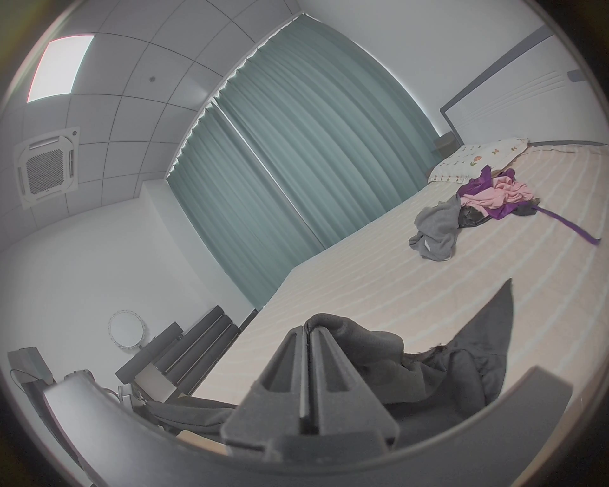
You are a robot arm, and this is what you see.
sensor-to-spot at (448, 171) distance	0.8 meters
the spot at (270, 269) / the spot at (173, 255) distance	1.5 meters
the spot at (296, 230) depth	1.9 meters
the spot at (185, 324) camera distance	1.8 meters
depth to the spot at (173, 255)	2.1 meters
the spot at (185, 324) ↔ the spot at (284, 256) distance	1.7 meters
